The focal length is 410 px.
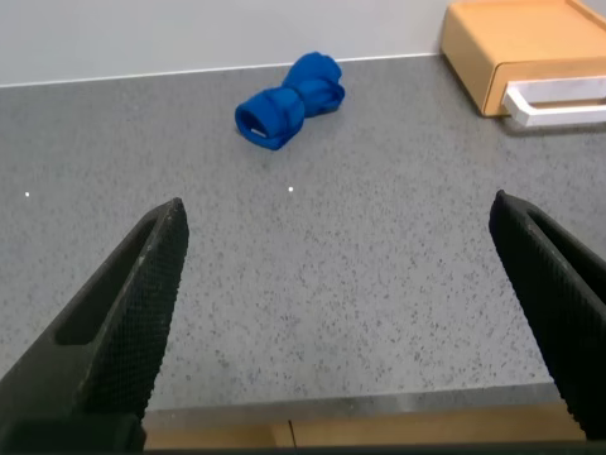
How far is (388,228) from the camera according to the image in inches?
14.19

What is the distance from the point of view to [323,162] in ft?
1.417

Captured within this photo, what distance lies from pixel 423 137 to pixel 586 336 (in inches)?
15.94

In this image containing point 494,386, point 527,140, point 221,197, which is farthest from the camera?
point 527,140

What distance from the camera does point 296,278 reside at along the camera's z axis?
326mm

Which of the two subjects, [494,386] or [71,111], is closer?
[494,386]

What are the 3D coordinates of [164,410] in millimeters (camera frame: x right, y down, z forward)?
(-88, 116, 258)

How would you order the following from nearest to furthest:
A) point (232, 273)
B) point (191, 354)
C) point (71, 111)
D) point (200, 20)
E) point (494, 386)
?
1. point (494, 386)
2. point (191, 354)
3. point (232, 273)
4. point (71, 111)
5. point (200, 20)

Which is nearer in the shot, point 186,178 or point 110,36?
point 186,178

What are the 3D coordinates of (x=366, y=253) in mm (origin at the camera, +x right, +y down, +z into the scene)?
(53, 22, 341)

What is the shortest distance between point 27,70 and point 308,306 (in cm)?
60.3

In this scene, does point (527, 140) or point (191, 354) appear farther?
point (527, 140)

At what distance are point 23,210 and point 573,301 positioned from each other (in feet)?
1.512

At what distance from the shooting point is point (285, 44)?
24.40 inches

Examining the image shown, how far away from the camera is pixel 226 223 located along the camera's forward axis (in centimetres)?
37.4

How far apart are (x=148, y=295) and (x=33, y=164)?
1.513ft

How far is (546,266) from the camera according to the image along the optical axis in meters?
0.092

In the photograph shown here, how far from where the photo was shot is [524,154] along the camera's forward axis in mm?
426

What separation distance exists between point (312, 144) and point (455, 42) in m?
0.269

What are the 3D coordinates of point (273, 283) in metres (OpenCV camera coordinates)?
(-0.023, 0.045, 0.324)

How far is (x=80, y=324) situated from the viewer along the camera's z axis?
76 millimetres

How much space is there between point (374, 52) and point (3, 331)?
58.8 cm

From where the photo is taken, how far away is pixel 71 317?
0.251 ft
